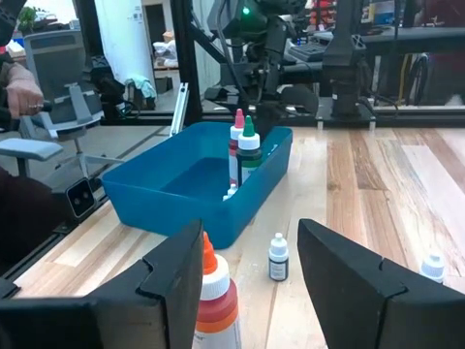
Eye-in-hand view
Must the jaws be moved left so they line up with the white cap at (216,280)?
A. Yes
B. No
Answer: A
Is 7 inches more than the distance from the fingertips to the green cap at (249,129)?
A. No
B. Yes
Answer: A
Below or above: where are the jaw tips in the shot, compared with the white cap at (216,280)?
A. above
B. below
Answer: A
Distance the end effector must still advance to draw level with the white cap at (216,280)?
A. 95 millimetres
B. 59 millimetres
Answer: B
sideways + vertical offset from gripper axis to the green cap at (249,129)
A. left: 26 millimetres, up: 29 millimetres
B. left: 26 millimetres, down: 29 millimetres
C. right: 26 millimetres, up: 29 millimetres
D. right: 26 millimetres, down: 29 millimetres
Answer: D
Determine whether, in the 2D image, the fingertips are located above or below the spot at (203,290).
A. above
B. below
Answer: A
